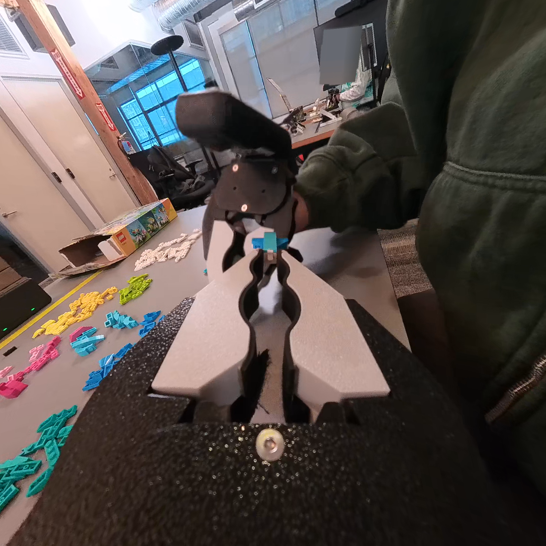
Which is closer to where the photo was taken from, the grey table at pixel 338,269 or the surface at 528,165?
That's the surface at 528,165.

Which is closer to where the photo was taken from, the surface at 35,357 or the surface at 307,179?
That's the surface at 307,179.

Which is closer to where the photo was taken from, the surface at 513,427 or the surface at 224,216?
That's the surface at 513,427.

Which is closer to where the photo was taken from, the surface at 38,84 or the surface at 393,459?
That's the surface at 393,459.

In three-dimensional space, how far apart are the surface at 224,216 and the grey table at pixel 338,269? A rough figure will do.
Estimated: 137 mm.

